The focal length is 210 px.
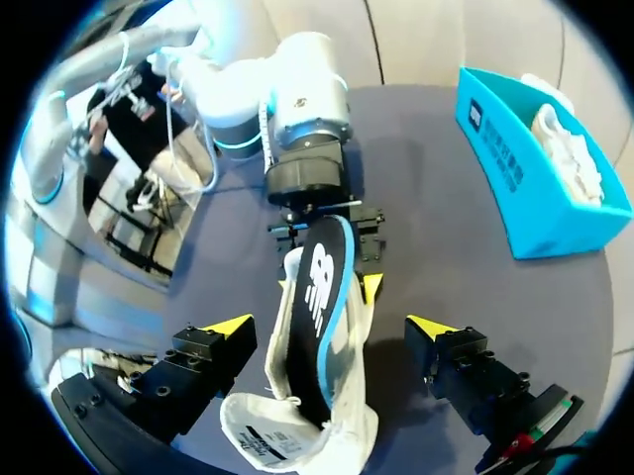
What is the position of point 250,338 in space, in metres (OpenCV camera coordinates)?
(-0.044, 0.052, 0.100)

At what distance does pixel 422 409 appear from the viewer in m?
0.170

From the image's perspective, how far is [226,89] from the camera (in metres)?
0.184

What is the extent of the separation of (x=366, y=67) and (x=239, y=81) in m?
1.288

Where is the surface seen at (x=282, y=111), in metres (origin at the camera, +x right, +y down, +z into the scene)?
(-0.054, -0.149, 0.197)

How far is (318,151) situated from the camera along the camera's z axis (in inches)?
7.79

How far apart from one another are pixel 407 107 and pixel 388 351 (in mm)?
531

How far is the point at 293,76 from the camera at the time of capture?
0.622 ft

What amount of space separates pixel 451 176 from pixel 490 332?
9.92 inches

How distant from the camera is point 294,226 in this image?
9.44 inches

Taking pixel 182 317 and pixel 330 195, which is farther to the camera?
pixel 182 317

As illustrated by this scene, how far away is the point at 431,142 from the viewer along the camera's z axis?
13.61 inches

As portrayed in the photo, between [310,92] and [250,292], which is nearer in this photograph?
[310,92]

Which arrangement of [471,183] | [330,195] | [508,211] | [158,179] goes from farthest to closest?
1. [158,179]
2. [471,183]
3. [508,211]
4. [330,195]

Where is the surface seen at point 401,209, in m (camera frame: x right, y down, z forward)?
(0.106, -0.051, 0.298)

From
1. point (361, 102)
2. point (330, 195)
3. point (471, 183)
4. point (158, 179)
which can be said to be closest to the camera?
point (330, 195)

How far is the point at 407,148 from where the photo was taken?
35.1cm

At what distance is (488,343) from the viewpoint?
0.181 meters

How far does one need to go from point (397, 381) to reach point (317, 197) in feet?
0.729

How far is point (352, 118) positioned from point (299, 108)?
1.022 feet

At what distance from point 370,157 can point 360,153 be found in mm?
26

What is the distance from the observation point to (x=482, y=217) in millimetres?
255
